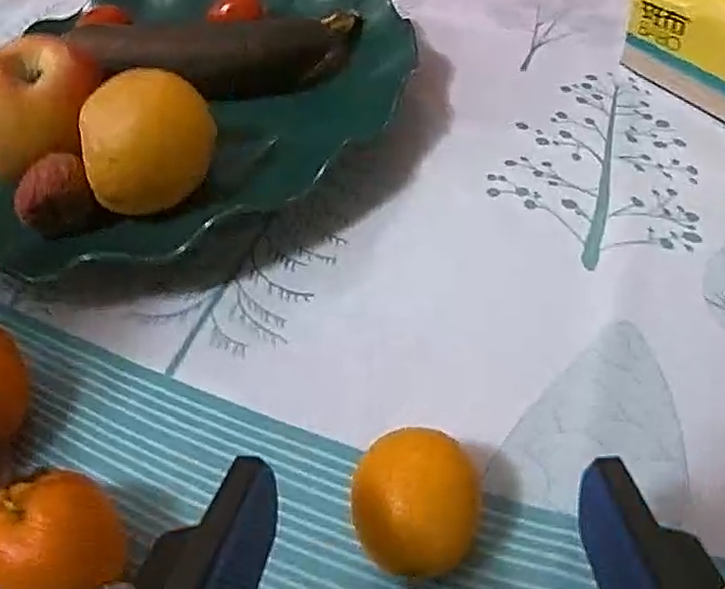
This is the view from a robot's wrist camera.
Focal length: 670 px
Between the point at x=202, y=329 and the lone small orange at x=413, y=514, the nearer to the camera turns out to be the lone small orange at x=413, y=514.
The point at x=88, y=440 lies at roughly one hundred eighty-seven millimetres from the camera.
The distance between the lens and the point at x=339, y=402 is one hundred ninety millimetres.
Looking through the camera, the point at x=95, y=109 is about two hundred eighteen millimetres away.
Depth comparison of the point at x=111, y=340 and the point at x=428, y=575: the farther is the point at x=111, y=340.
Looking through the camera, the point at x=243, y=152 is about two hundred sixty millimetres away.
